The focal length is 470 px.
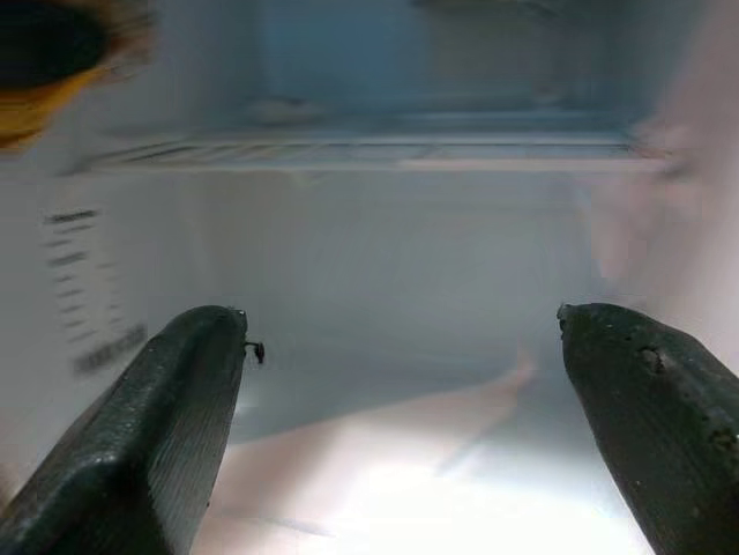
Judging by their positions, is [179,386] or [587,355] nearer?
[179,386]

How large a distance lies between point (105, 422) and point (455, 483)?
274mm

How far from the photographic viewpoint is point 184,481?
2.64 inches

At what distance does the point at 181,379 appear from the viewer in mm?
68

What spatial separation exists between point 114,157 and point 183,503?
0.309 m

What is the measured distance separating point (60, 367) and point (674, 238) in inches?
14.08

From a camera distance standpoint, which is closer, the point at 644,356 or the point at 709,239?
the point at 644,356

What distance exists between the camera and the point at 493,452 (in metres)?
0.312

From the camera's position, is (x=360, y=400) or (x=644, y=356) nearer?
(x=644, y=356)

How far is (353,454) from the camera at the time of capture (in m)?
0.316

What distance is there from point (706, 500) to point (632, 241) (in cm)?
24.0

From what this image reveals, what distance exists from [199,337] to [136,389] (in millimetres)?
13

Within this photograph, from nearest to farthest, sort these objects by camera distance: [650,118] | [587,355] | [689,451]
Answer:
[689,451] → [587,355] → [650,118]

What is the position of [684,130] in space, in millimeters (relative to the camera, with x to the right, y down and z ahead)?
(150, -66, 222)

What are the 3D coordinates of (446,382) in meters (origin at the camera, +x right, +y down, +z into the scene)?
(0.062, 0.089, 0.372)

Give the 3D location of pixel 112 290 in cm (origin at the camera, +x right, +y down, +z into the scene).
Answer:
(-17.6, 1.5, 32.4)

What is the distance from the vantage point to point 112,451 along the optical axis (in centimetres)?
5.6

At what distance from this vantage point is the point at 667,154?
23.3cm

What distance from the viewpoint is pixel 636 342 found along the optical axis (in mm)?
74

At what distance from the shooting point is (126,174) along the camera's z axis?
1.055 feet

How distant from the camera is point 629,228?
0.887 feet

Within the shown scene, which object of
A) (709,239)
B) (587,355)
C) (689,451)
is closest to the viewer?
(689,451)

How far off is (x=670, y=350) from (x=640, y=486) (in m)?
0.023
